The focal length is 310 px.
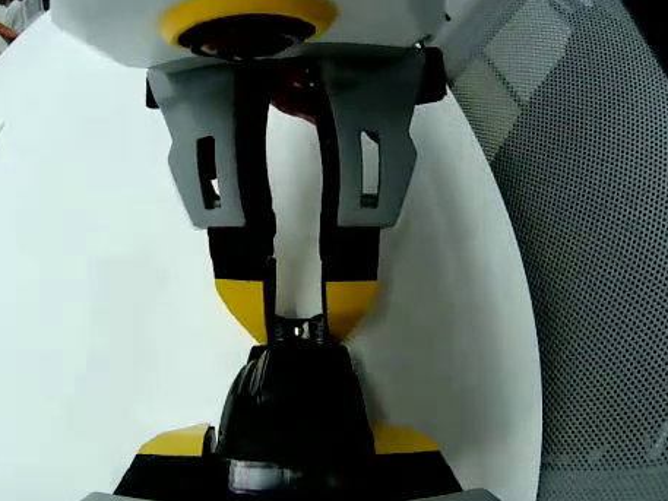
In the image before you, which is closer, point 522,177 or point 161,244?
point 161,244

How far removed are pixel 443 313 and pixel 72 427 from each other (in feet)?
0.812

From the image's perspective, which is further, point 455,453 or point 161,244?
point 161,244

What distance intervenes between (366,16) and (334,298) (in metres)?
0.105

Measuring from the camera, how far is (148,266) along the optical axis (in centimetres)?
16.8

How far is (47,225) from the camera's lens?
0.175 metres

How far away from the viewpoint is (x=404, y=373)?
0.510ft

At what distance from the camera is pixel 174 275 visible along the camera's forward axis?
16.7 centimetres

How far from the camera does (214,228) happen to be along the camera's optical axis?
0.383ft

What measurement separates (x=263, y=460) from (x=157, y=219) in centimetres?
17.0

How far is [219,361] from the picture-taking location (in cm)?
15.1

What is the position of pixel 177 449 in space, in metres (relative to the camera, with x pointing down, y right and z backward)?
(0.060, -0.046, -0.071)

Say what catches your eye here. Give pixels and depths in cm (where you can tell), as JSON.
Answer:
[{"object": "black case", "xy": [290, 438], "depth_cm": 7.0}, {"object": "grey mesh chair", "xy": [614, 272]}]

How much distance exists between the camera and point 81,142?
210mm

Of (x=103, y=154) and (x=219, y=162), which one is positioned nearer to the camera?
(x=219, y=162)

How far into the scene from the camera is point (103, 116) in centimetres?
22.3

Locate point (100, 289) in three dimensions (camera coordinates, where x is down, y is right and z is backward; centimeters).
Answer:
(2.3, -15.1, -15.9)

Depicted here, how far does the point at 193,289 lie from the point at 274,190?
0.079 meters
